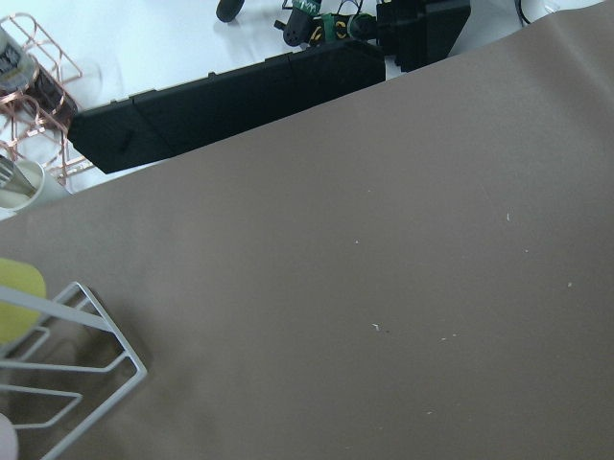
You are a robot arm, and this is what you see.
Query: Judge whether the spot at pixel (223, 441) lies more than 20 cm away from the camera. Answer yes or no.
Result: yes
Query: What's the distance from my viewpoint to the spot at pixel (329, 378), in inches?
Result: 16.0 in
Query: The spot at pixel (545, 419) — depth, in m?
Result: 0.364 m
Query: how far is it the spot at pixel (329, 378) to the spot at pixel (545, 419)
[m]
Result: 0.181 m
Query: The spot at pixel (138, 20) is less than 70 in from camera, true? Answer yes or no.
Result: yes
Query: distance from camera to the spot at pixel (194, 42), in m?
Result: 0.726 m
